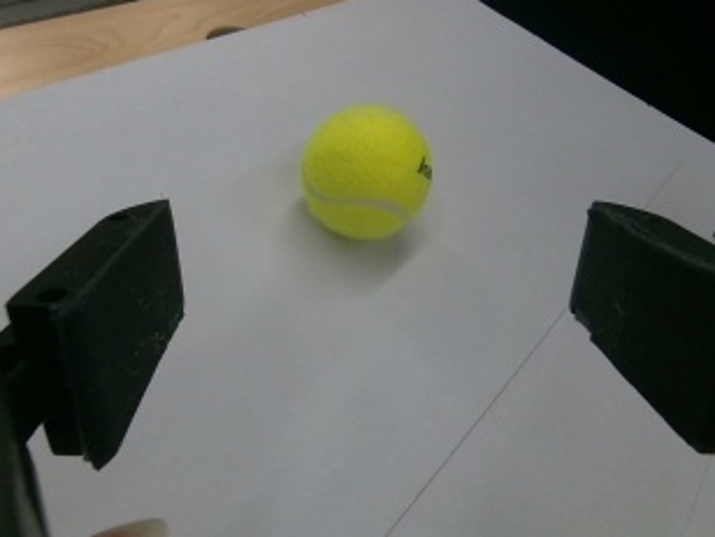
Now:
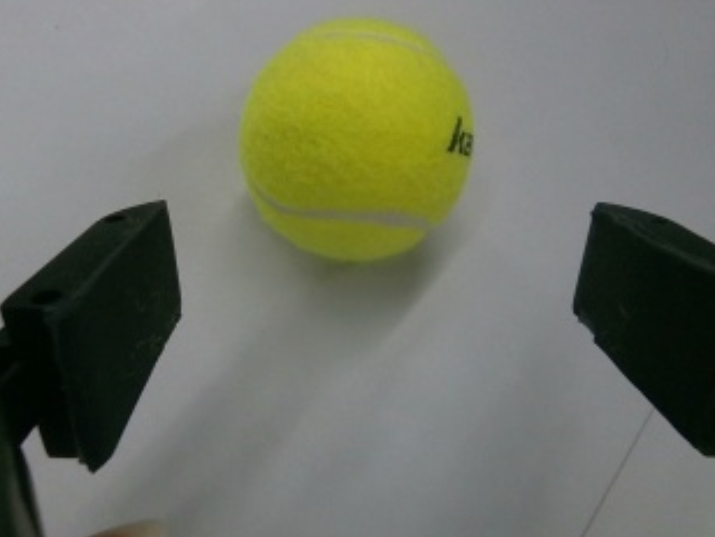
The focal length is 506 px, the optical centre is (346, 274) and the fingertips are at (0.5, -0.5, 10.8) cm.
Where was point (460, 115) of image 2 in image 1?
[424, 155]
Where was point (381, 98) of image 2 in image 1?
[385, 141]
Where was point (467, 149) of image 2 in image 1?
[428, 175]
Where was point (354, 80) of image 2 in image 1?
[371, 132]
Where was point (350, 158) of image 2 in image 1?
[367, 170]
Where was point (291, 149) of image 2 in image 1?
[336, 165]
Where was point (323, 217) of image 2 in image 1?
[350, 202]
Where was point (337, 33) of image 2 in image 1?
[363, 111]
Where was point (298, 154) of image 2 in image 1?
[340, 167]
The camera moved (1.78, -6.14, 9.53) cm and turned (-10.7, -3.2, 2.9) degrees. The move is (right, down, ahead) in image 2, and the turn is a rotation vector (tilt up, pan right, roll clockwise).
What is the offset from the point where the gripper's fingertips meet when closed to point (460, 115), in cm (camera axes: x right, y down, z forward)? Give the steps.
Same point in image 1: (424, 155)
Lens distortion: small
With the camera's turn undone = (424, 155) rotated by (10.7, 3.2, -2.9) degrees = (450, 43)
Parallax in y = 43 - 115 = -72 px
Pixels from centre = 43 - 274 = -231 px
Depth = (focal length · move down - pixels from centre · move ahead) / parallax = (506 · (-6.14) - (-231) · 9.53) / (-72) = (-3106.84 - (-2201.43)) / (-72) = -905.41 / (-72) = 12.6 cm
Right of the camera = (x - centre x) · depth / focal length = (460 - 346) · 12.6 / 506 = 2.8 cm
Down from the camera = (y - centre y) · depth / focal length = (115 - 274) · 12.6 / 506 = -4.0 cm
Offset = (right, down, depth) - fingertips = (2.8, -4.0, 12.6) - (0.5, -0.5, 10.8) = (2.3, -3.5, 1.8) cm
Between the fingers? no
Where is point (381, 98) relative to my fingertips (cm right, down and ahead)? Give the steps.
Same point in image 1: (385, 141)
Lens distortion: small
With the camera's turn undone = (385, 141) rotated by (10.7, 3.2, -2.9) degrees = (408, 30)
Parallax in y = 30 - 98 = -68 px
Pixels from centre = 30 - 274 = -244 px
Depth = (focal length · move down - pixels from centre · move ahead) / parallax = (506 · (-6.14) - (-244) · 9.53) / (-68) = (-3106.84 - (-2325.32)) / (-68) = -781.52 / (-68) = 11.5 cm
Right of the camera = (x - centre x) · depth / focal length = (381 - 346) · 11.5 / 506 = 0.8 cm
Down from the camera = (y - centre y) · depth / focal length = (98 - 274) · 11.5 / 506 = -4.0 cm
Offset = (right, down, depth) - fingertips = (0.8, -4.0, 11.5) - (0.5, -0.5, 10.8) = (0.3, -3.5, 0.7) cm
Between the fingers? no
